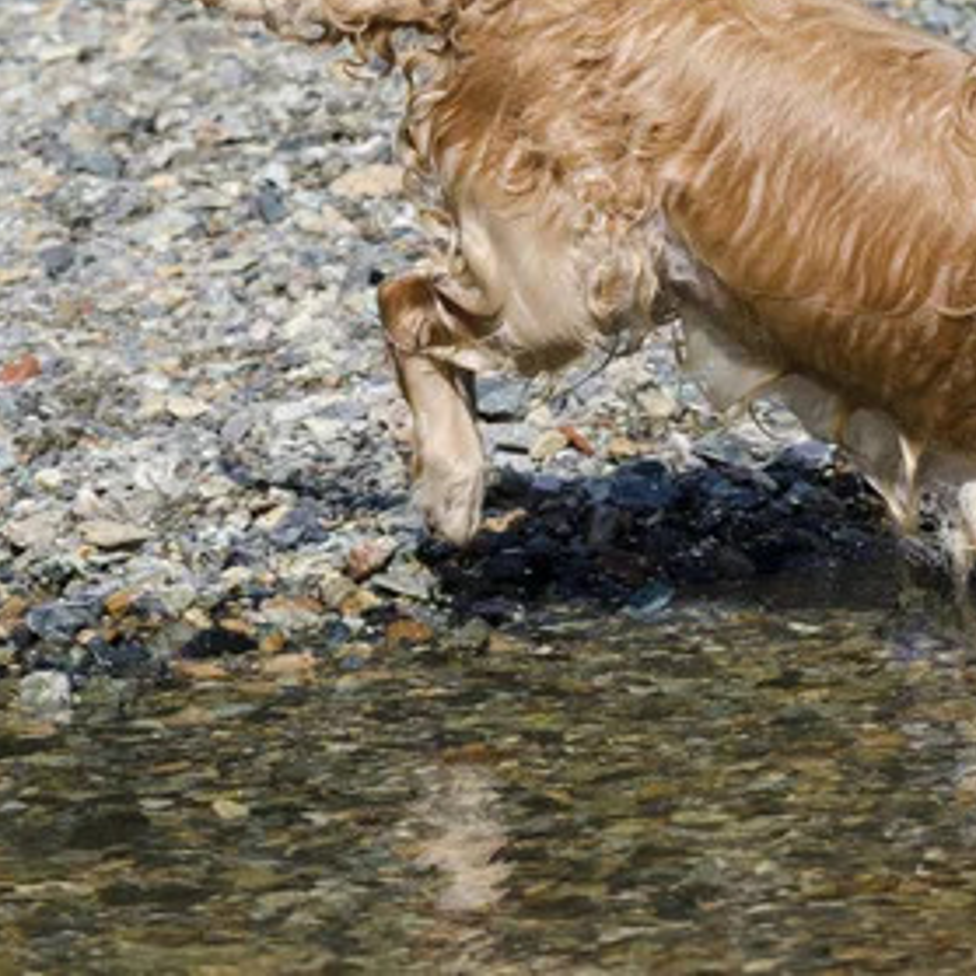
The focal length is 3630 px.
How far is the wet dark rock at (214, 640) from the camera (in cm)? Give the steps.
Edge pixels: (179, 654), (258, 641)
Actual span ≈ 17.5 cm
Span in pixels = √((258 − 179)² + (654 − 641)²) = 80 px
Depth = focal length × actual span ÷ span in pixels = 3630 × 17.5 ÷ 80 = 794.1 cm
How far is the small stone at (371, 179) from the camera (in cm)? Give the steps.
Edge pixels: (330, 185), (403, 179)
Actual span ≈ 20.6 cm
Span in pixels = √((403 − 330)² + (185 − 179)²) = 73 px
Depth = focal length × actual span ÷ span in pixels = 3630 × 20.6 ÷ 73 = 1024.4 cm
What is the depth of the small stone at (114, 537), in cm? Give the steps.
Edge pixels: (77, 528), (150, 539)
Actual span ≈ 16.8 cm
Span in pixels = √((150 − 77)² + (539 − 528)²) = 74 px
Depth = focal length × actual span ÷ span in pixels = 3630 × 16.8 ÷ 74 = 824.1 cm
